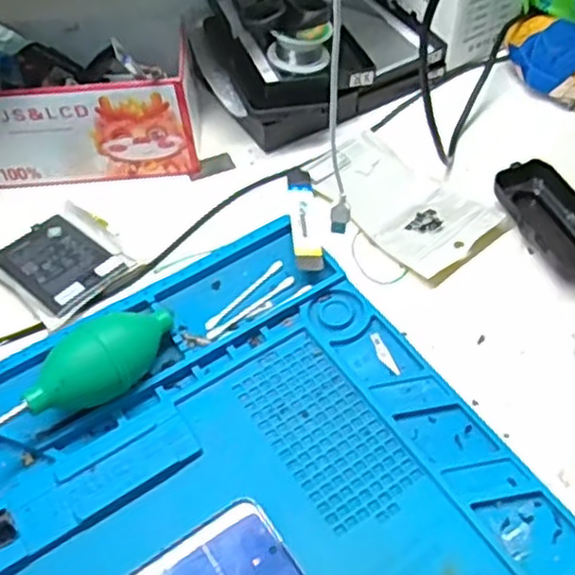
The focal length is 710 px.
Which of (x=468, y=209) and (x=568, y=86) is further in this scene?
(x=568, y=86)

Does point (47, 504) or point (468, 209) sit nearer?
point (47, 504)

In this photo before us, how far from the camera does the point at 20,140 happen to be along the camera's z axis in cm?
58.2

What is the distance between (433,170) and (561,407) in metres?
0.237

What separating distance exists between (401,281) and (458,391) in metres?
0.099

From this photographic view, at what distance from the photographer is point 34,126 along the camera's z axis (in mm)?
570

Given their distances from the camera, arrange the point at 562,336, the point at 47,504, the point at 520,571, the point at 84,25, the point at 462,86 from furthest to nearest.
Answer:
the point at 462,86
the point at 84,25
the point at 562,336
the point at 47,504
the point at 520,571

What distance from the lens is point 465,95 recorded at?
2.152ft

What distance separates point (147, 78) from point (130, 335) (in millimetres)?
209

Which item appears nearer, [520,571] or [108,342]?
[520,571]

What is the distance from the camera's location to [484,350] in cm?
48.9

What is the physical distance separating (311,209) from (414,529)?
258 millimetres

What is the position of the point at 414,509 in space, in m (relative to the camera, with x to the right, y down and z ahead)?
(0.075, 0.130, 0.421)

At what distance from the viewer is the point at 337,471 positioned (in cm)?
43.8

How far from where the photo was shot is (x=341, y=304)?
513mm

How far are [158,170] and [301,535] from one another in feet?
1.089

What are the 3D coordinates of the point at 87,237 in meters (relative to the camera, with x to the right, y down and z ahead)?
(-0.156, -0.039, 0.569)

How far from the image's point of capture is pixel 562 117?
0.629 meters

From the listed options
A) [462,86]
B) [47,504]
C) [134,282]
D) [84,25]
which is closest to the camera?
[47,504]

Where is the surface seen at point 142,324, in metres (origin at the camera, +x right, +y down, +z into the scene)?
(-0.094, 0.024, 0.470)

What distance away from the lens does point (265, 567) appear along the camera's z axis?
1.302ft

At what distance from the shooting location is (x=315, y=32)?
608mm

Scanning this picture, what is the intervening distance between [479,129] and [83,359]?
0.394m
